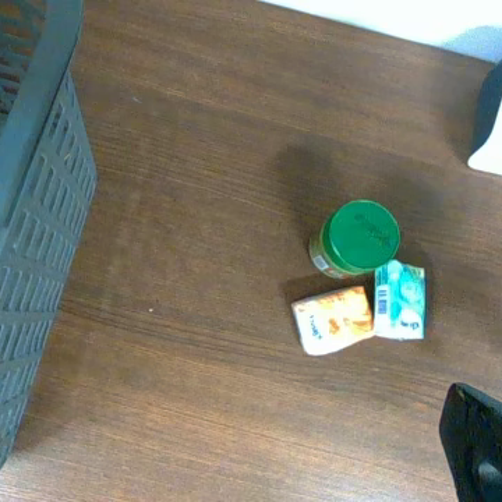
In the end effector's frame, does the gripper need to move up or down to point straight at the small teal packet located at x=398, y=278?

down

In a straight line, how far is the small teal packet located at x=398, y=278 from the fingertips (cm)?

40.5 cm

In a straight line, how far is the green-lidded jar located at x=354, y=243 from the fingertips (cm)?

35.0 cm

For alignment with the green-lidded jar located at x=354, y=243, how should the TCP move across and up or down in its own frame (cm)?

right: 12.3 cm and down: 10.5 cm

